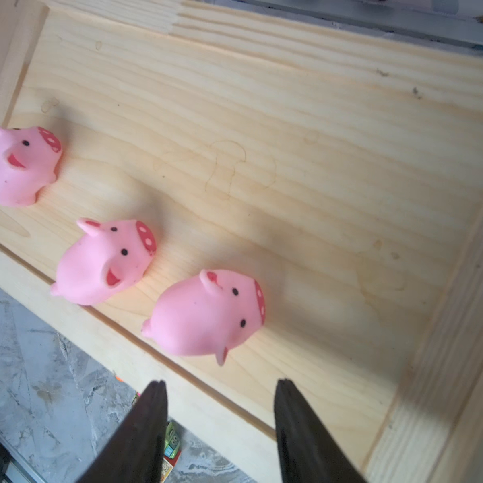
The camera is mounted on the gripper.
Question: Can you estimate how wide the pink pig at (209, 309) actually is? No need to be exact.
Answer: 4 centimetres

